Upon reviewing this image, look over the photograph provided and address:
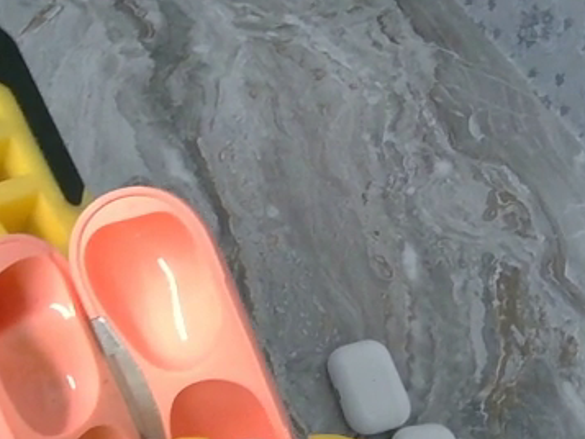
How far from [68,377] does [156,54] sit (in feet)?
1.618

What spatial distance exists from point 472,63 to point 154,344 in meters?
0.637

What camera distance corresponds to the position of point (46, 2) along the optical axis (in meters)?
0.548

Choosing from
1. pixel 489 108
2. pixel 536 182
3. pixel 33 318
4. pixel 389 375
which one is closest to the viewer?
pixel 33 318

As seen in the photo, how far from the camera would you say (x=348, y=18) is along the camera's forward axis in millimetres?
653

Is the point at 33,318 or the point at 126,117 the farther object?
the point at 126,117

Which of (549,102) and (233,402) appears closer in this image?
(233,402)

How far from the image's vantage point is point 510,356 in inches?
19.02

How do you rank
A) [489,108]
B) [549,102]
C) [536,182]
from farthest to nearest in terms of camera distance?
[549,102]
[489,108]
[536,182]

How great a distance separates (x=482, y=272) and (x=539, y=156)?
16.5 centimetres

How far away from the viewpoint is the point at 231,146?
518 millimetres

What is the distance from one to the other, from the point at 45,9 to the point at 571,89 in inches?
20.19

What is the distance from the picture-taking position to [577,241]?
0.571m

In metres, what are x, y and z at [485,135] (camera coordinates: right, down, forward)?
(0.181, -0.079, 0.614)

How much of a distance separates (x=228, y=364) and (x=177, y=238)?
2.0cm

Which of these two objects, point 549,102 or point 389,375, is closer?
point 389,375

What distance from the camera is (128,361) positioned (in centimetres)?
9.5

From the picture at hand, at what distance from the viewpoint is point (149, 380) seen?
95 millimetres

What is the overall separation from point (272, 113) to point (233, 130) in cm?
4.3

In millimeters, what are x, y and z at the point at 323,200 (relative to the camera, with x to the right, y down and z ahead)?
(24, -15, 514)

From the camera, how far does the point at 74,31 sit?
1.767 feet

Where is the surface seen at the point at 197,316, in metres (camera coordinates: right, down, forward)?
(-0.014, 0.015, 0.097)

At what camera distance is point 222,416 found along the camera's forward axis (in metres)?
0.098
